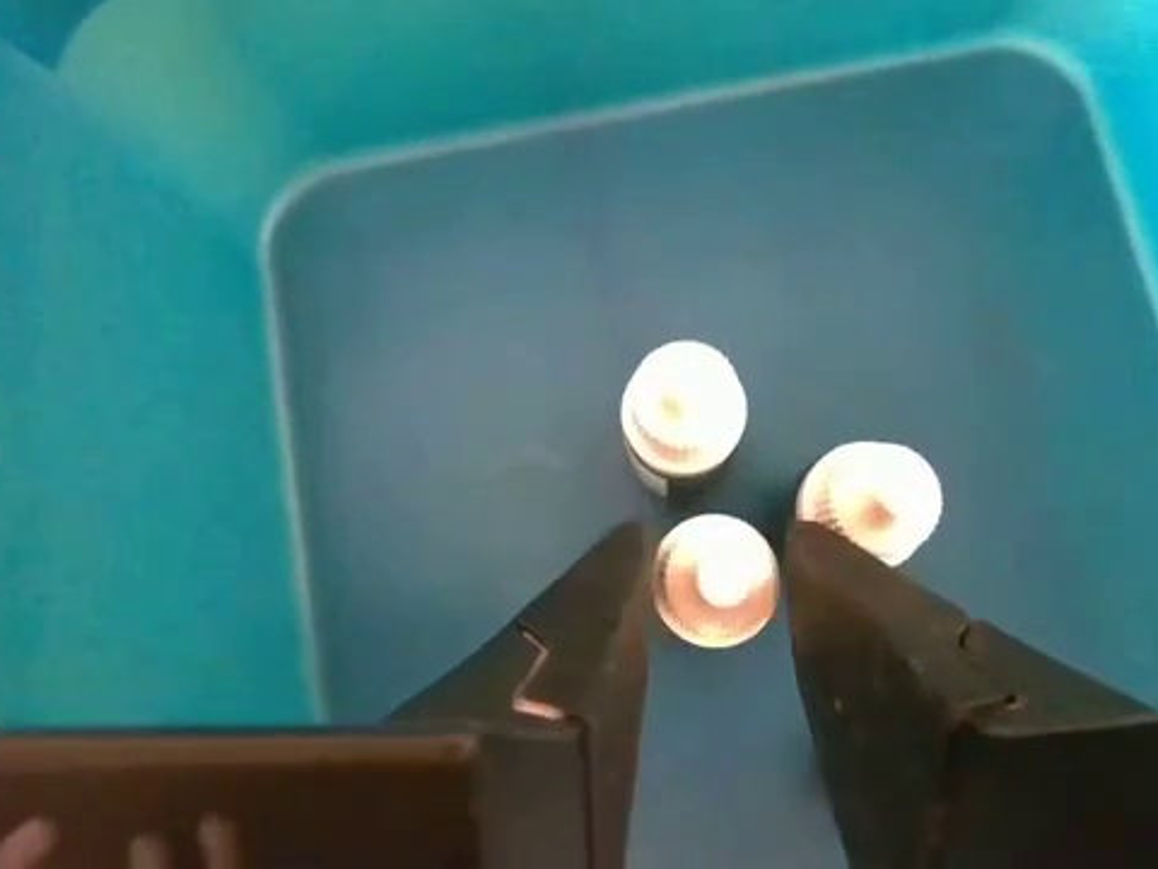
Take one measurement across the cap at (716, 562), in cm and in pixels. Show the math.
True size ≈ 1.7 cm
Endpoints: (716, 515), (716, 648)
Size in the image = 648 − 515 = 133 px
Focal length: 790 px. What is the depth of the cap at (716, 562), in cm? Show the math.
Depth = focal length × true size ÷ size in the image = 790 × 1.7 ÷ 133 = 10.1 cm
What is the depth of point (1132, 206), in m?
0.149
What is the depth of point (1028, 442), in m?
0.144
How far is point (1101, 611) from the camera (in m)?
0.138
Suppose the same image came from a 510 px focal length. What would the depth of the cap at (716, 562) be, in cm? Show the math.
Depth = focal length × true size ÷ size in the image = 510 × 1.7 ÷ 133 = 6.5 cm
